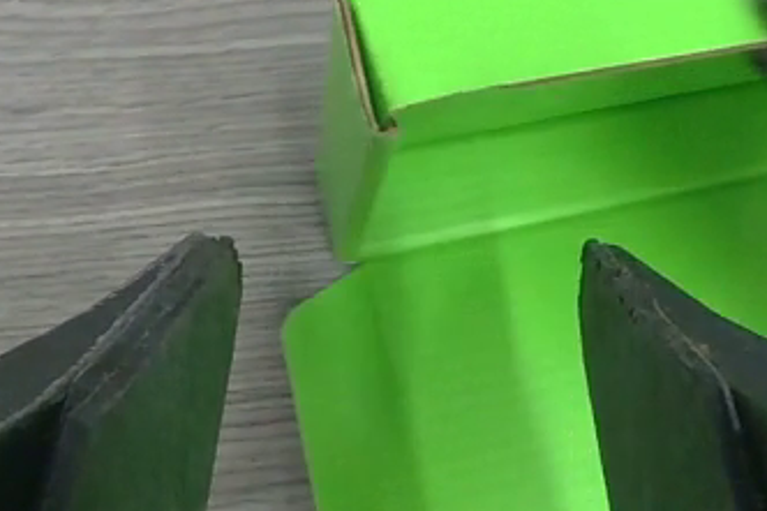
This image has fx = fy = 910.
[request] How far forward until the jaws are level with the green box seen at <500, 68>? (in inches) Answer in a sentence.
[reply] The approach depth from the fingertips to the green box seen at <500, 68> is about 0.4 in.
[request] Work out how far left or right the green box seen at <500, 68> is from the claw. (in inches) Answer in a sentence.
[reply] The arm's lateral step to align the jaws with the green box seen at <500, 68> is 0.5 in right.
